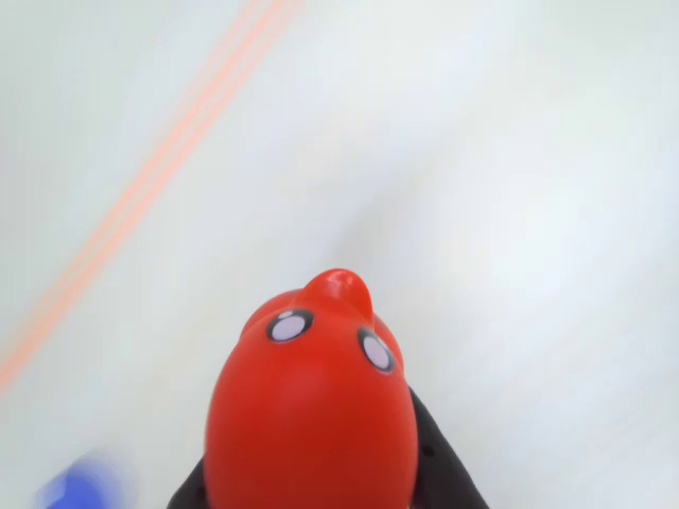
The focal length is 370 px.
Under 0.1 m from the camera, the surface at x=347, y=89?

no

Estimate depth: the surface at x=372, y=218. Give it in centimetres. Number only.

19.8

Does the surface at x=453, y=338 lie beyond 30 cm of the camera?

no

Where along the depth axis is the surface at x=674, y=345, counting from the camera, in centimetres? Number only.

16.1

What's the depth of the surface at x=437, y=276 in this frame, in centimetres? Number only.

19.2

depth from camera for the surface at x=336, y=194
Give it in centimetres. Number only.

20.1

